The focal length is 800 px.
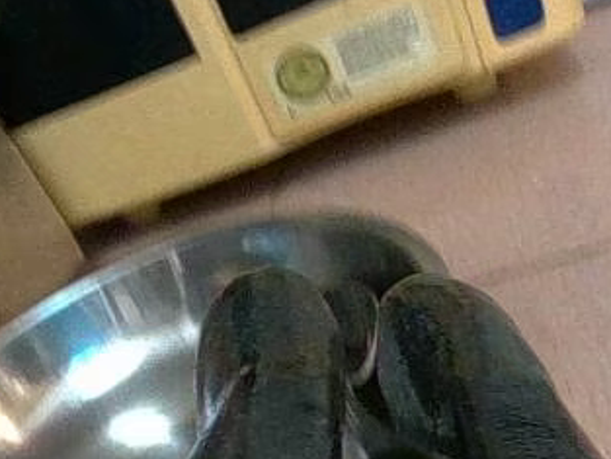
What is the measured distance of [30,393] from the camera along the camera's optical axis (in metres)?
0.23

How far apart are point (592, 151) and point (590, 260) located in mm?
61

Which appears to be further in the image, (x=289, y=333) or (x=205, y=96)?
(x=205, y=96)

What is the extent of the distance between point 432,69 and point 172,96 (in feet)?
0.31

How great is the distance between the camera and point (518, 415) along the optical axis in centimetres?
6.7

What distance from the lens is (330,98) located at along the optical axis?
0.29 meters

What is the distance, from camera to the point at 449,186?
26.4cm

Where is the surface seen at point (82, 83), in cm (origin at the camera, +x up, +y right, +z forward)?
(5.3, -8.1, 29.4)

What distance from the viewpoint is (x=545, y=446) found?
64 millimetres

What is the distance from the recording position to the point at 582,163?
245 mm

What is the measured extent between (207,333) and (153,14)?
209mm

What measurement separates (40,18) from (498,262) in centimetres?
18.3

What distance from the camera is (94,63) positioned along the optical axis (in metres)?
0.29

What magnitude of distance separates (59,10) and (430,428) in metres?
0.25

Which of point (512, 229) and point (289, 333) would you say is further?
point (512, 229)

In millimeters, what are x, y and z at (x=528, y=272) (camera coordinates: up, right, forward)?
(-12, 59, 207)

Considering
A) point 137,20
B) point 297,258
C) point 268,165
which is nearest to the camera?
point 297,258

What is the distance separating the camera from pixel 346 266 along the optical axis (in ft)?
0.68

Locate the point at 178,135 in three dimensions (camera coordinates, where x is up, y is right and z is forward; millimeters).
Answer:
(34, -47, 299)

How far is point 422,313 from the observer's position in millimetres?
90

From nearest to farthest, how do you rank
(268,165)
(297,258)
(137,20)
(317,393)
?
(317,393), (297,258), (137,20), (268,165)

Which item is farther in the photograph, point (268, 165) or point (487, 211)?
point (268, 165)

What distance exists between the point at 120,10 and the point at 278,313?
0.715ft
